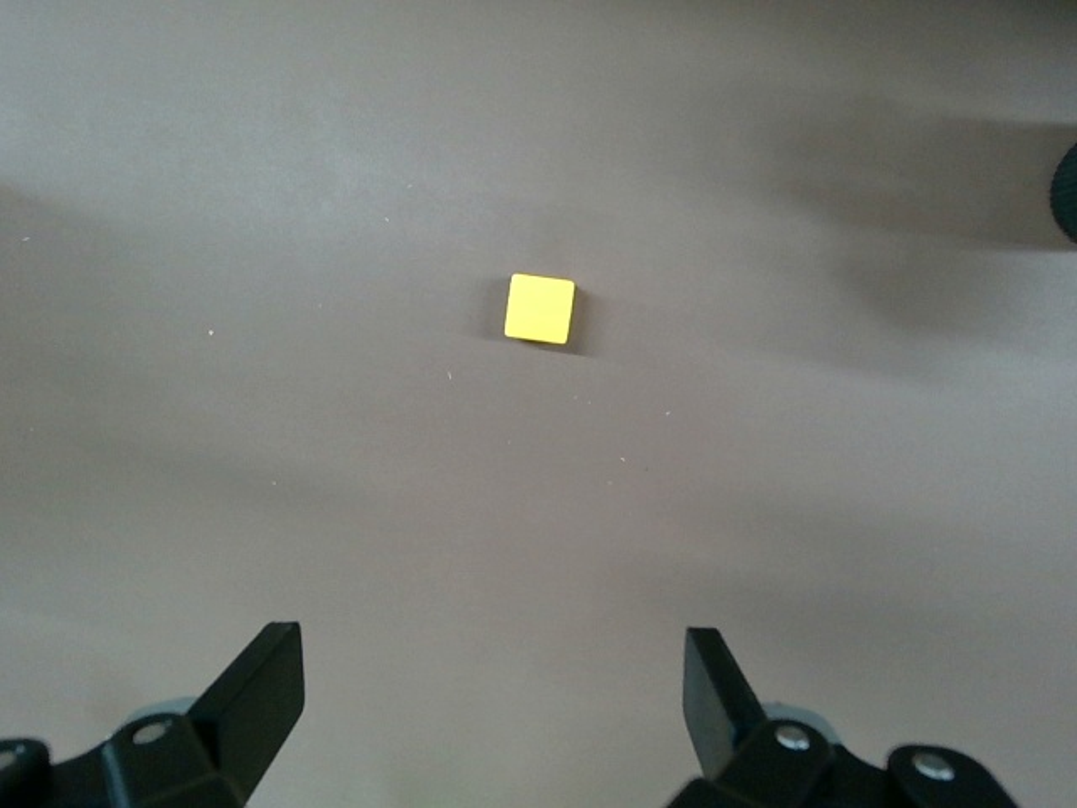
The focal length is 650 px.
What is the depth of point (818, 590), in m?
0.580
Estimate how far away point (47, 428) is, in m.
0.613
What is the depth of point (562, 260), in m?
0.554
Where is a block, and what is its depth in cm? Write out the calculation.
Location: (541, 302)
Edges: (535, 341), (544, 276)
Size in the image = sqrt((544 - 535)**2 + (341 - 276)**2) = 66 px
True size ~ 5.1 cm
Depth = focal length * true size / size in the image = 650 * 5.1 / 66 = 50.2 cm
